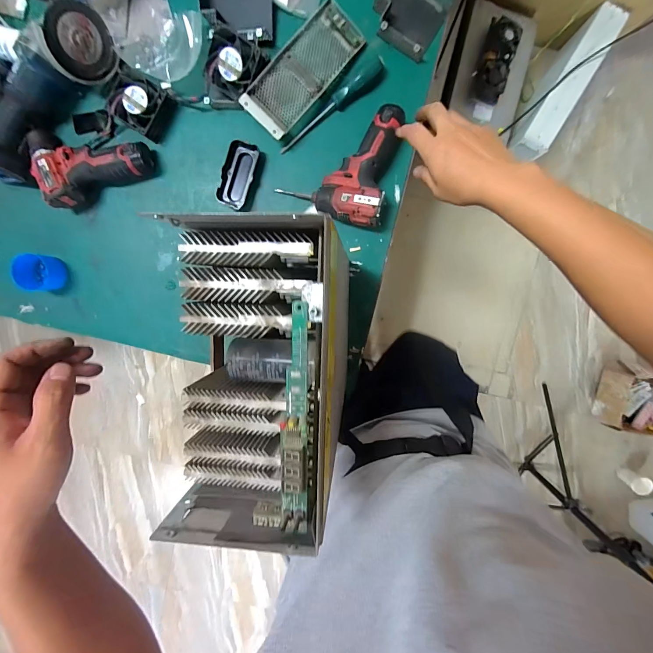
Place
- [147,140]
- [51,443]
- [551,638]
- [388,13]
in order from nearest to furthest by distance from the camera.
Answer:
1. [551,638]
2. [51,443]
3. [388,13]
4. [147,140]

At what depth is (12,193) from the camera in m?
0.61

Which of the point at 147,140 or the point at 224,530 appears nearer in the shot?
the point at 224,530

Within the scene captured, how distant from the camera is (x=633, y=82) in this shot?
1.24m

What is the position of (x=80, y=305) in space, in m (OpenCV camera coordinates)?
(-0.481, -0.042, 0.656)

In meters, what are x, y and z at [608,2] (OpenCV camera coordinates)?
(0.870, -0.997, 1.034)

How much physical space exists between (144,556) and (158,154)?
1.82 metres

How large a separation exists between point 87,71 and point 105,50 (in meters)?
0.05

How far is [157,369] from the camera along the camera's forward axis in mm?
1503

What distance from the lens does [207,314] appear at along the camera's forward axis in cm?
25.6

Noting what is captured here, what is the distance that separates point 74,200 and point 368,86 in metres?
0.55

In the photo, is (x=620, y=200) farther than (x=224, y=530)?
Yes

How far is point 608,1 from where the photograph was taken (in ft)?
3.40

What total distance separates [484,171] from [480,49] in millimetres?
1049

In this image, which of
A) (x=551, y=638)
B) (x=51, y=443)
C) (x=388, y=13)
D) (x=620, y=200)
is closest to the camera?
(x=551, y=638)

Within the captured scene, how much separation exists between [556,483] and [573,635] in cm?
168.3

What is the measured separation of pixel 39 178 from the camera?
570mm

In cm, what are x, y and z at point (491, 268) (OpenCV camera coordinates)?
(67.8, -23.9, 138.0)

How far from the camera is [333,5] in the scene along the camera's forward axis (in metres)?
0.54

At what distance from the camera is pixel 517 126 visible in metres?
1.15

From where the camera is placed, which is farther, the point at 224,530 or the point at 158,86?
the point at 158,86

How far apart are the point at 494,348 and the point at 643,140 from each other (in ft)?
3.10

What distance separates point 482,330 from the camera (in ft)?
4.66
